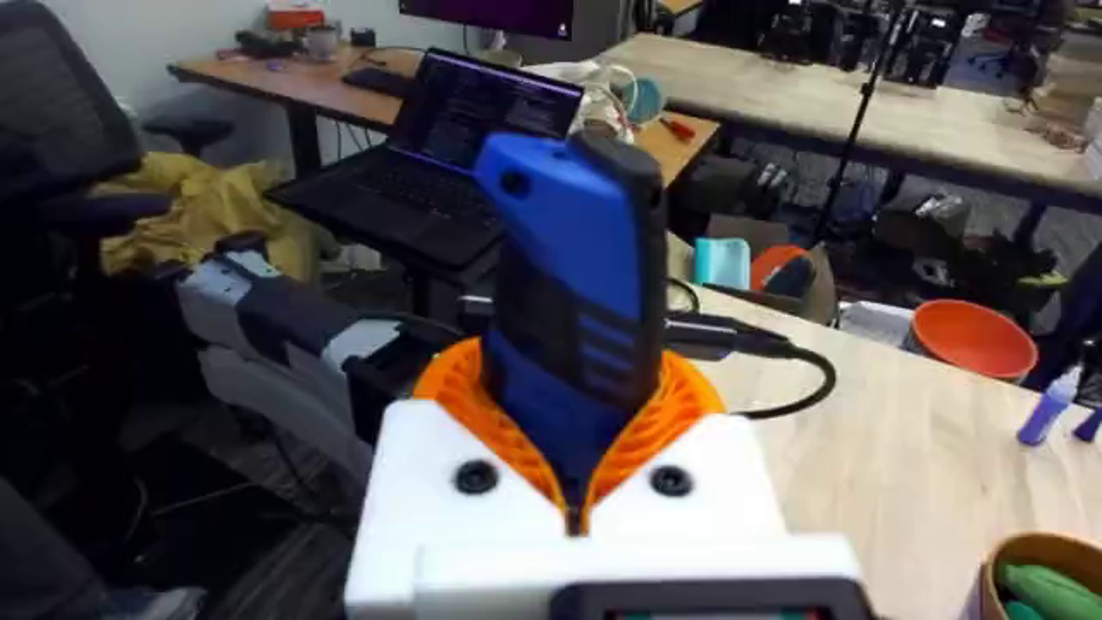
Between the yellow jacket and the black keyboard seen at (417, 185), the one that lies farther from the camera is the yellow jacket.
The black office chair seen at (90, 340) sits 117.1 cm from the camera.
